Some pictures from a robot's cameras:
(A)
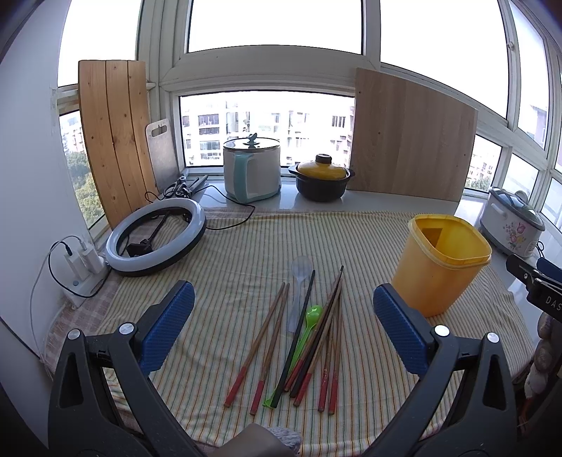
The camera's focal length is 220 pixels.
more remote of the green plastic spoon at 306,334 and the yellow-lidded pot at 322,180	yellow-lidded pot
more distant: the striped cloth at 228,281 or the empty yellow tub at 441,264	striped cloth
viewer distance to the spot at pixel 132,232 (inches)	17.8
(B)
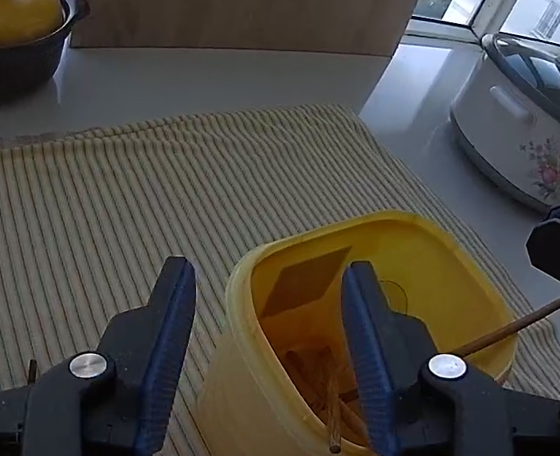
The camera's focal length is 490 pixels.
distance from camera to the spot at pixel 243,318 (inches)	7.7
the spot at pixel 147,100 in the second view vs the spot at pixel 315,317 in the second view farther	spot at pixel 147,100 in the second view
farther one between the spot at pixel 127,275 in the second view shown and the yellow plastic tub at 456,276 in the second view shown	spot at pixel 127,275 in the second view shown
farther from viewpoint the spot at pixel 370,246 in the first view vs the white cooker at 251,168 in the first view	white cooker at 251,168 in the first view
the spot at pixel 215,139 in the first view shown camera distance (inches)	28.7
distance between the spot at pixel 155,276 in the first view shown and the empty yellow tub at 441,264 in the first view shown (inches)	17.5
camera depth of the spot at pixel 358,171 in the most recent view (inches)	21.0
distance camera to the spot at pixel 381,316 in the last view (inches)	3.8
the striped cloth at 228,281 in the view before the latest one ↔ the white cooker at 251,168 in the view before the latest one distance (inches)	11.7
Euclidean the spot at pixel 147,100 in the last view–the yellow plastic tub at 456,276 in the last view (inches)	14.6
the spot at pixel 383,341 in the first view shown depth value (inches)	10.1
